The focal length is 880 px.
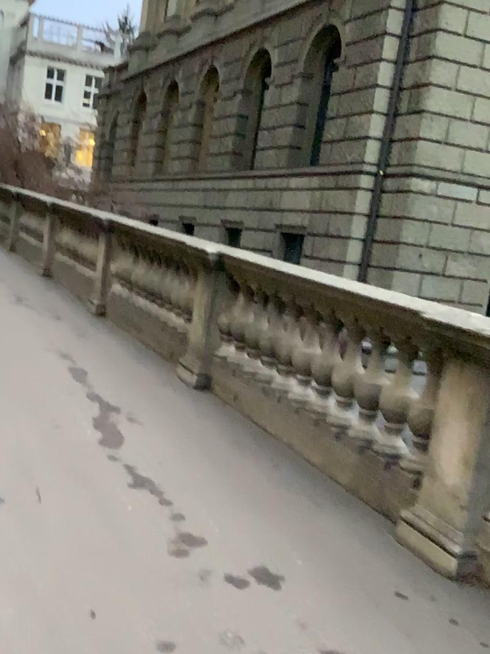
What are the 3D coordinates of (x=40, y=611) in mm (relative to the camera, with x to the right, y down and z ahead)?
(-698, 972, 2934)

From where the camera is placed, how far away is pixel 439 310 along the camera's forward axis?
3.93 metres

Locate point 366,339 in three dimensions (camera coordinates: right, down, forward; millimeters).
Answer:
(656, 70, 4827)

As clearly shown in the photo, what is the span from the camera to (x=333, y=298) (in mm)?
4973

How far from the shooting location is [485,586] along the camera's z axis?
3623mm

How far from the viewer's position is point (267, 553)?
3705 mm

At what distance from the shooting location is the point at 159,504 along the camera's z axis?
4.09 meters

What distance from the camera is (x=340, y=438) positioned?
4.84 m

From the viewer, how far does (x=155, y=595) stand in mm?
3187

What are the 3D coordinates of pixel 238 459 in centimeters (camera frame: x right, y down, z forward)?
(-4, 75, 495)

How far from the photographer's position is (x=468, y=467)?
3.75 m

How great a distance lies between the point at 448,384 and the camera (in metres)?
3.87
